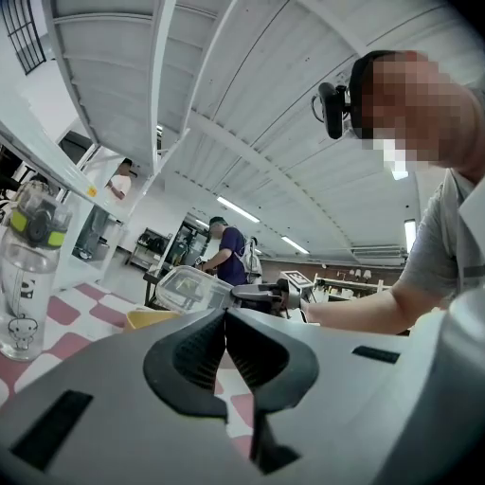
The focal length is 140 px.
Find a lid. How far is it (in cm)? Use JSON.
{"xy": [191, 290], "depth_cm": 27.6}
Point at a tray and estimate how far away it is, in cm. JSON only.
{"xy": [145, 320], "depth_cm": 26.0}
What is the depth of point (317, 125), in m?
1.315
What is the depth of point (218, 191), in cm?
382.4
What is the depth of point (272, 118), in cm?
150.9
